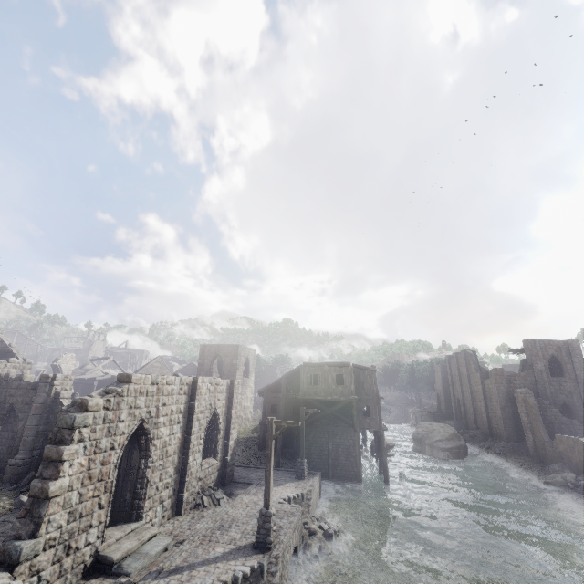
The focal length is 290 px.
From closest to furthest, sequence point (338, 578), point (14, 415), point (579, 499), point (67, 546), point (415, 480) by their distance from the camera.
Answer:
1. point (67, 546)
2. point (338, 578)
3. point (14, 415)
4. point (579, 499)
5. point (415, 480)

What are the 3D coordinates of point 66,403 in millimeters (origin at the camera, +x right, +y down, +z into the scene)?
(-14393, 7124, 18609)

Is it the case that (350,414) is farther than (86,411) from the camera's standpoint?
Yes

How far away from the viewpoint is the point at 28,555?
8141 millimetres

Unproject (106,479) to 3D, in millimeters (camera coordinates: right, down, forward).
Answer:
(-6836, 6904, 10750)

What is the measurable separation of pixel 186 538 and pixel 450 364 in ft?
191

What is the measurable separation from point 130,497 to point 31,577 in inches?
166

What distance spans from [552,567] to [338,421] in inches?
603

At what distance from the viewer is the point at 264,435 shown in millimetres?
32500

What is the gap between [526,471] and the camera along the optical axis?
2961 cm

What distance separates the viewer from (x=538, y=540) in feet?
58.0

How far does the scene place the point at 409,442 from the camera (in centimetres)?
4572

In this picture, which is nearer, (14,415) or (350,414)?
(14,415)

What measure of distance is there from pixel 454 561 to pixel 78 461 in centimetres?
1843

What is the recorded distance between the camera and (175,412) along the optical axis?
14.9 m

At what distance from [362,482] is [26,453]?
2426cm

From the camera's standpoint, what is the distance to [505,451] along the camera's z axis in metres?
35.8

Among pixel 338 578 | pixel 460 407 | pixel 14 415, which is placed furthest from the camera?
pixel 460 407

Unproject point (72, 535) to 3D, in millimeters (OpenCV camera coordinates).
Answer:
(-7081, 7847, 9422)

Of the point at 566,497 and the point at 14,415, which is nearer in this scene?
the point at 14,415

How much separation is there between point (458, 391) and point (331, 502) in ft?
141

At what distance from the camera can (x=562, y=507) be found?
21.9 m

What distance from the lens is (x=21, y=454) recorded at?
673 inches
